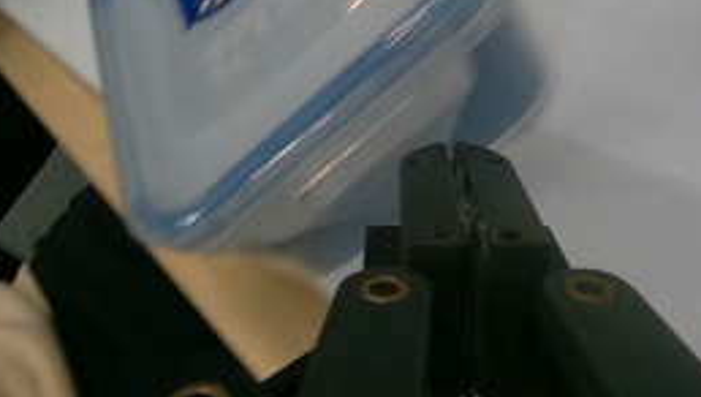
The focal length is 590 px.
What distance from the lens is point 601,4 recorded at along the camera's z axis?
139mm

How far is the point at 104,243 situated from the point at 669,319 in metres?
0.351

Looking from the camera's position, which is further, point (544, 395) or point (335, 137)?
point (335, 137)

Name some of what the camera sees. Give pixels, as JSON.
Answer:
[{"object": "container", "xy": [289, 25]}]

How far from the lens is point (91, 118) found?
290 millimetres

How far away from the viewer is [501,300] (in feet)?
0.253

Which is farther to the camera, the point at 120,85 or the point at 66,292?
the point at 66,292

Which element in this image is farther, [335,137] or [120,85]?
[120,85]

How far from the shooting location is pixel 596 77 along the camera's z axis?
5.26 inches

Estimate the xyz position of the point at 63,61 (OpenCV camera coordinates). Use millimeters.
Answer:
(-145, -70, 308)

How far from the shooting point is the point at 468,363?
8.1cm

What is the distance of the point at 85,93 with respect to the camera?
30.1 centimetres

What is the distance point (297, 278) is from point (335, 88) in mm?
79

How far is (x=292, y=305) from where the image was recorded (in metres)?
0.171

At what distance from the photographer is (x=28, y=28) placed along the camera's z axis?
34.5 centimetres

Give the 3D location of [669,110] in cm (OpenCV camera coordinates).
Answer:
(6.9, -1.9, 12.1)
